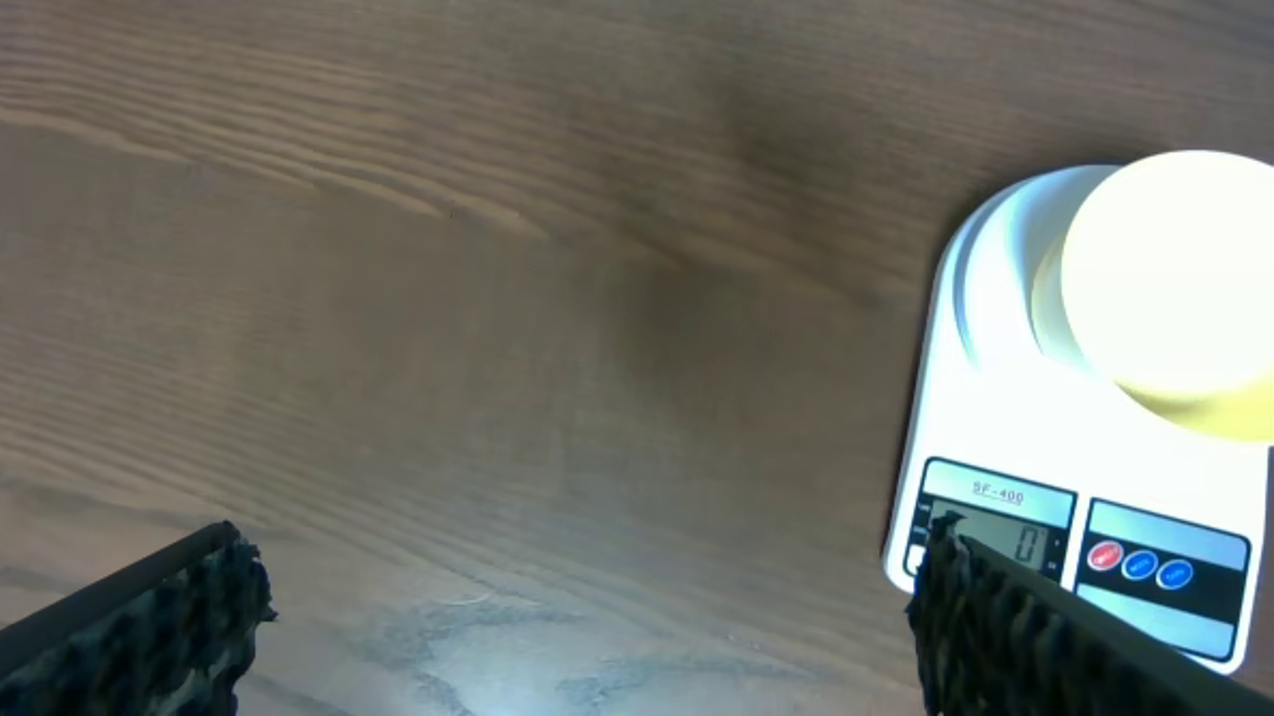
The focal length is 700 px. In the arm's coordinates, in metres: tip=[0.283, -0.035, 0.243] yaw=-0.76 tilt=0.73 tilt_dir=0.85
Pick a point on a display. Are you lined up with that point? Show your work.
Display: at (1009, 534)
Where the gripper would land, going straight down: (609, 538)
Error right in the image ≈ 0.180 m
Error up in the image ≈ 0.003 m
Image right, in the arm's axes = (cos(yaw), sin(yaw)) = (cos(-0.76), sin(-0.76)) = (0.725, -0.689)
Image up, in the arm's axes = (-sin(yaw), cos(yaw)) = (0.689, 0.725)
Move = error right · image right + error up · image up = 0.180 · (0.725, -0.689) + 0.003 · (0.689, 0.725) = (0.133, -0.122) m
Goal = tip + move = (0.283, -0.035) + (0.133, -0.122) = (0.416, -0.157) m
Length of the move = √(0.133² + (-0.122)²) = 0.180 m
Lined up (within 0.02 m)? 0.180 ≥ 0.02, so no
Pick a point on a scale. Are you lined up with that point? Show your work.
Scale: at (1105, 494)
Where the gripper would land, going straight down: (609, 538)
Error right in the image ≈ 0.223 m
Error up in the image ≈ 0.020 m
Image right, in the arm's axes = (cos(yaw), sin(yaw)) = (cos(-0.76), sin(-0.76)) = (0.725, -0.689)
Image up, in the arm's axes = (-sin(yaw), cos(yaw)) = (0.689, 0.725)
Move = error right · image right + error up · image up = 0.223 · (0.725, -0.689) + 0.020 · (0.689, 0.725) = (0.175, -0.139) m
Goal = tip + move = (0.283, -0.035) + (0.175, -0.139) = (0.458, -0.174) m
Length of the move = √(0.175² + (-0.139)²) = 0.223 m
Lined up (within 0.02 m)? 0.223 ≥ 0.02, so no
